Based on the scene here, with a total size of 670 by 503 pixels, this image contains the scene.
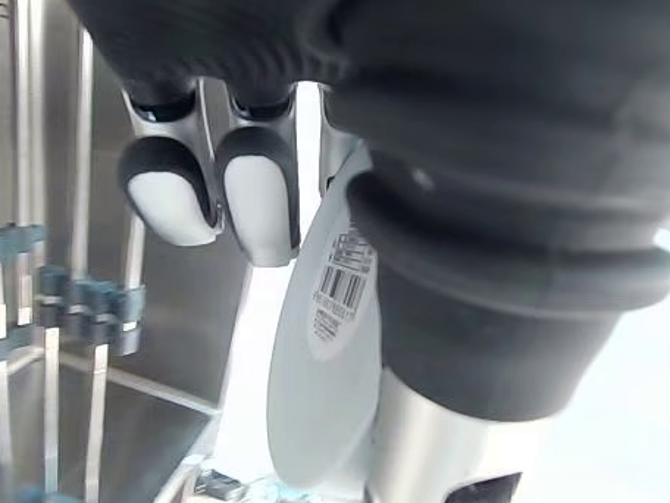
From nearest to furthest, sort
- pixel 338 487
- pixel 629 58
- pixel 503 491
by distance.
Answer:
1. pixel 629 58
2. pixel 503 491
3. pixel 338 487

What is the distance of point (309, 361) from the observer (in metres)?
0.11

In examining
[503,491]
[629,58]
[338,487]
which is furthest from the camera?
[338,487]

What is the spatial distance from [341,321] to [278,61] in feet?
0.18

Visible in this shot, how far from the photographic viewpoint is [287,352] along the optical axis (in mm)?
130

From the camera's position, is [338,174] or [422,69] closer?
[422,69]

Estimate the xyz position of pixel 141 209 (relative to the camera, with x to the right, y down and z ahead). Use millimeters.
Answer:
(-47, -10, 113)

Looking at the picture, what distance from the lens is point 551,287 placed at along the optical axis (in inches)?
2.18

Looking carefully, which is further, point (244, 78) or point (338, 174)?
point (338, 174)

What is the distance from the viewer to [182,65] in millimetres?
80

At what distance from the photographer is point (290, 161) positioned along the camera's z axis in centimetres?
10.8

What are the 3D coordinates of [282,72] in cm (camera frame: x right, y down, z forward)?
(-0.9, -3.1, 7.8)

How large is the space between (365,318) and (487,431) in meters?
0.03

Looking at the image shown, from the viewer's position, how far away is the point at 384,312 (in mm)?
74

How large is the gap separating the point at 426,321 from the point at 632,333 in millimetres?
50

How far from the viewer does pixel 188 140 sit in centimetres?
11.0

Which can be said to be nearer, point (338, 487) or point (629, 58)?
point (629, 58)

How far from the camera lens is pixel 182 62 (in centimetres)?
8.0

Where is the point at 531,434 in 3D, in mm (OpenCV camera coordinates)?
(32, 30, 71)

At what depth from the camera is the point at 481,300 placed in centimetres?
5.9

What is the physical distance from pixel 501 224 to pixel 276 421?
3.83 inches

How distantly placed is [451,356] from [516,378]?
0.033 ft

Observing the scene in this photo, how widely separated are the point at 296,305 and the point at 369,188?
6.5cm
